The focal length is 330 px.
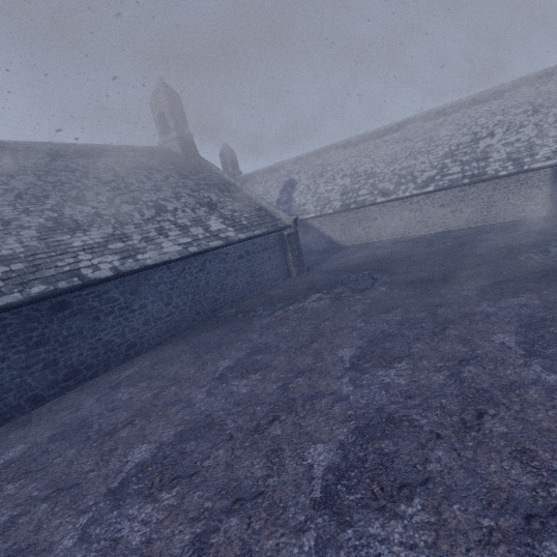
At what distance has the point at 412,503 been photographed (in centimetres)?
370

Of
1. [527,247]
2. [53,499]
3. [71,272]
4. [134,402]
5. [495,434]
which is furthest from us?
[527,247]

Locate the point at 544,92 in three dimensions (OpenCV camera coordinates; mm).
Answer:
(17537, -12247, 21168)

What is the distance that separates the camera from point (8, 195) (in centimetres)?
1199

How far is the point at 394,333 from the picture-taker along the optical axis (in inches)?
324

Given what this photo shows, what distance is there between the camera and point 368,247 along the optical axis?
23.1 meters

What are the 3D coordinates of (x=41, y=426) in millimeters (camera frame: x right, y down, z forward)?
(-5568, 3488, 8058)

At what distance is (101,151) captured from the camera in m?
17.2

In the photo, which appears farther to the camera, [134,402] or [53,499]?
[134,402]

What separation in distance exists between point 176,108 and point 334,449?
21.7 m

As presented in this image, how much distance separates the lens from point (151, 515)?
179 inches

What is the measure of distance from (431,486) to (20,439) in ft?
28.1

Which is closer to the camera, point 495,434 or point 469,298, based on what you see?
point 495,434

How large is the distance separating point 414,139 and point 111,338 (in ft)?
84.7

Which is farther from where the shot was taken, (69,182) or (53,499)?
(69,182)

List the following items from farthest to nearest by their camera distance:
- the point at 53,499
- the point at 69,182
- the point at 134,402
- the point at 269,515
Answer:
1. the point at 69,182
2. the point at 134,402
3. the point at 53,499
4. the point at 269,515

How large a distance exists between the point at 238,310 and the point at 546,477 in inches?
469

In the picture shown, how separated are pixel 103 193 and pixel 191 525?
1360 cm

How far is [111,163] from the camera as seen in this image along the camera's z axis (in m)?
16.6

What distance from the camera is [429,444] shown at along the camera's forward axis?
4474mm

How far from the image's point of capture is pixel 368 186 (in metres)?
25.9

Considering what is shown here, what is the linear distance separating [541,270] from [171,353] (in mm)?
12130

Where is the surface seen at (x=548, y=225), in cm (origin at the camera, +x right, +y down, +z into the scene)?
(1383, -273, 1639)
